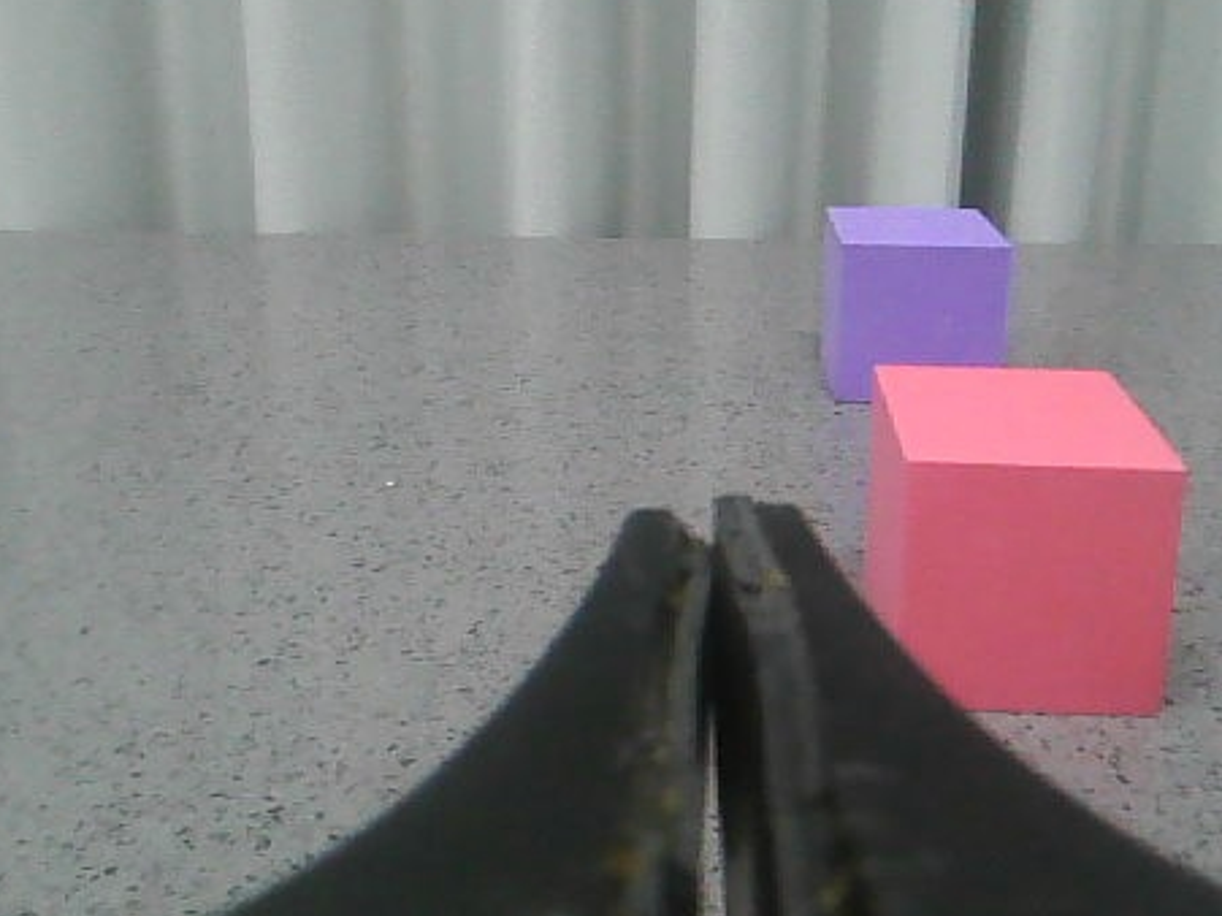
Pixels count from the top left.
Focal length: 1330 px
width across the pinkish-red cube at (1025, 494) = 73 millimeters
distance from camera to the pinkish-red cube at (1025, 494) = 289 millimeters
the purple cube at (917, 277) observed depth = 471 millimeters
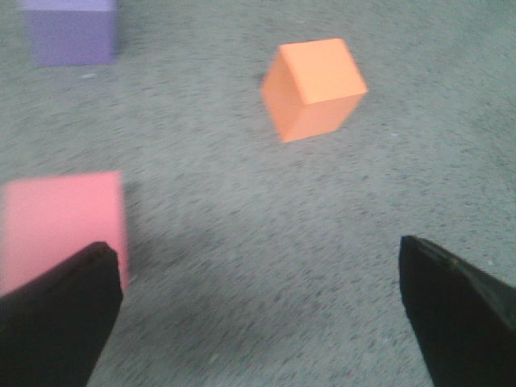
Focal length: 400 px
width across the orange cube at (314, 85) = 85 millimeters
distance from camera to the purple cube at (72, 32) = 302 millimeters
the orange cube at (314, 85) observed depth = 312 millimeters
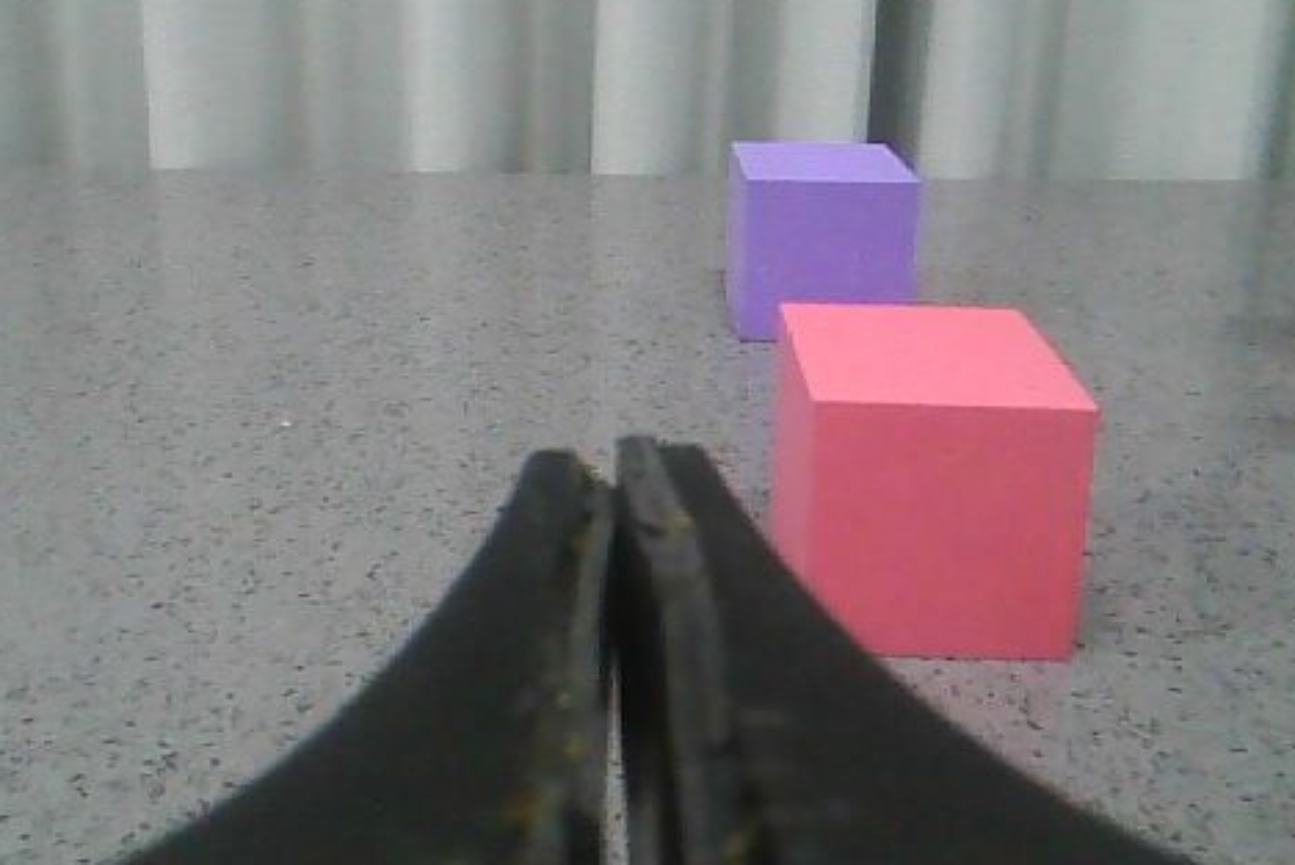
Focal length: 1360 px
distance from camera to the purple cube at (824, 214) = 471 millimeters
the pinkish-red cube at (934, 429) observed depth = 289 millimeters
